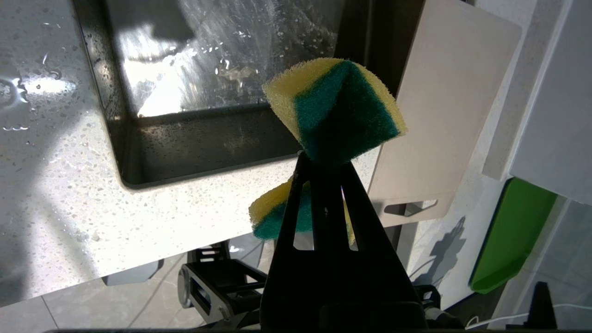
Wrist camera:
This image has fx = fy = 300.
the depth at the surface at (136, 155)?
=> 39.3 centimeters.
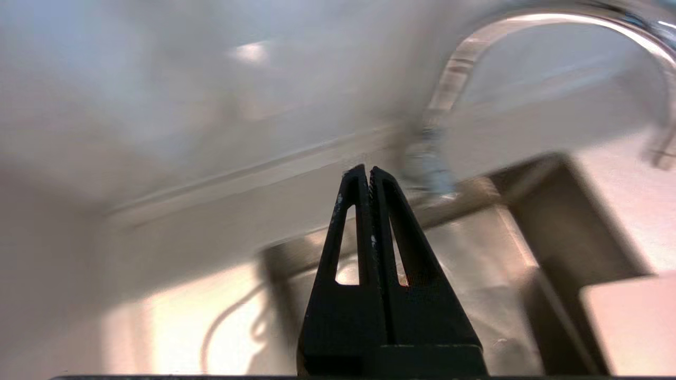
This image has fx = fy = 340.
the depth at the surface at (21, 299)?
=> 28.4 centimeters.
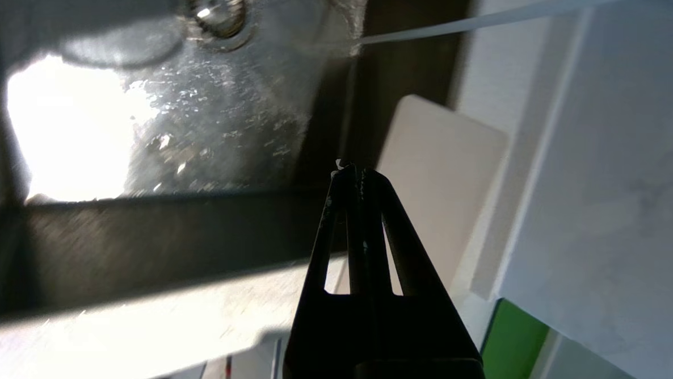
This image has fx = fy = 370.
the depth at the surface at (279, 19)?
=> 56.8 centimeters.
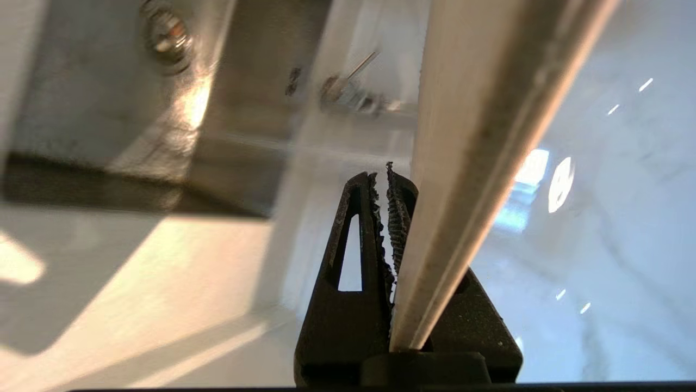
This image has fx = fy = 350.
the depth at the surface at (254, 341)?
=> 54.4 centimeters.
